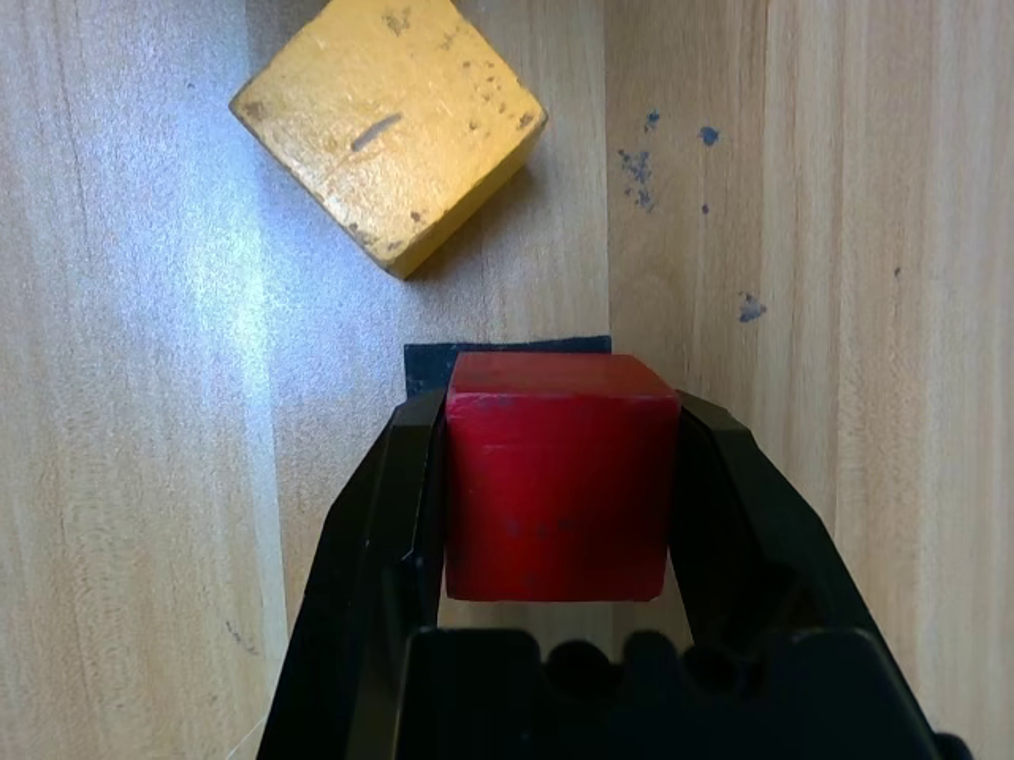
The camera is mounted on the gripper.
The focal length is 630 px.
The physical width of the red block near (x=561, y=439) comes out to 3.9 cm.
